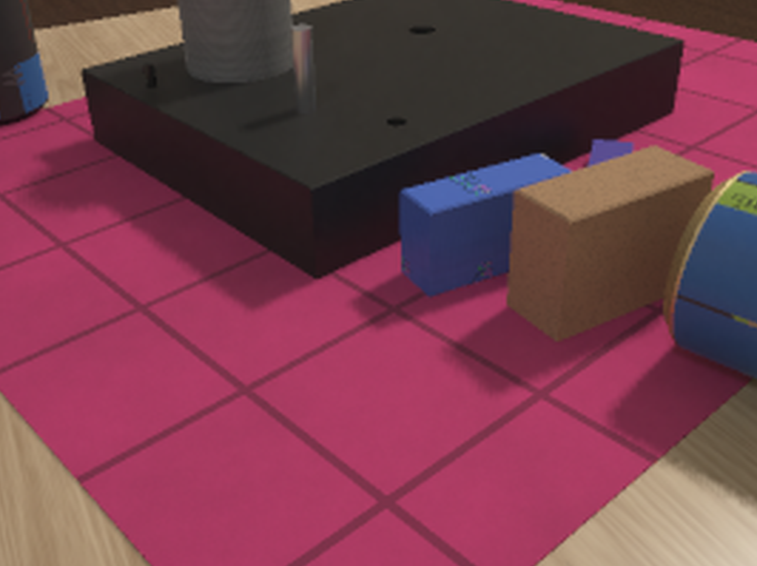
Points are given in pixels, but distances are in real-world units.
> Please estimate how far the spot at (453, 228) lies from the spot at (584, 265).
1.7 in
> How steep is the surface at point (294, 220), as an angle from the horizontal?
90 deg
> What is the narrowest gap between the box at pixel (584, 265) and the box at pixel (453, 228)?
0.6 in
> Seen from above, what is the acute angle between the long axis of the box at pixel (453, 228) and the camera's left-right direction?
28 deg
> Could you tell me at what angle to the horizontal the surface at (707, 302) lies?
84 deg
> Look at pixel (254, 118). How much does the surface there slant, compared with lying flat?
0 deg
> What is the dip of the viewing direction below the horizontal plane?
32 deg
